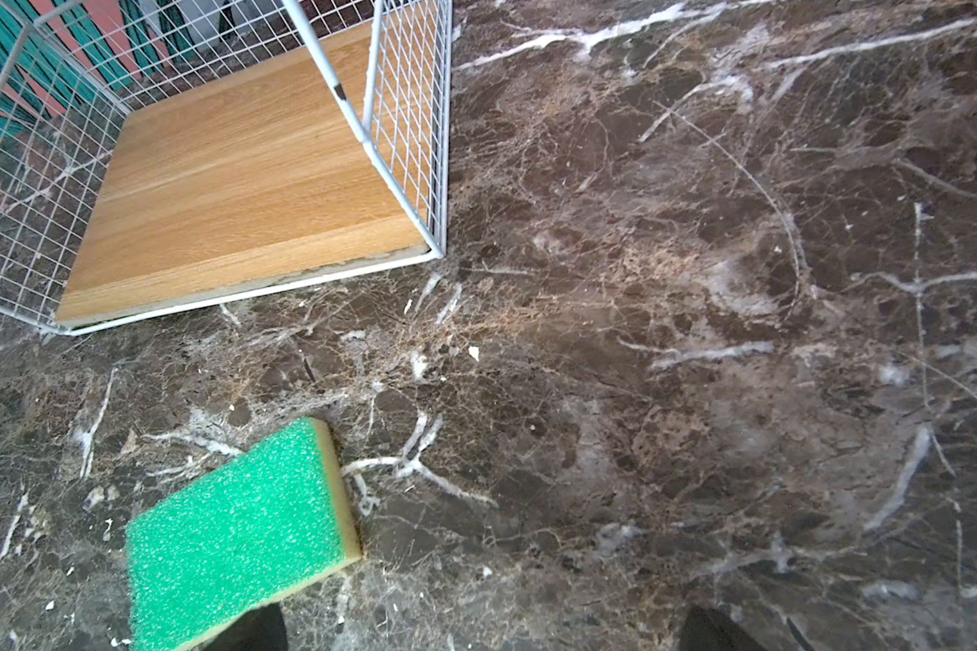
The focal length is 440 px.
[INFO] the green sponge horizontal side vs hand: left
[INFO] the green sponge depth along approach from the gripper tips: 9.5 centimeters
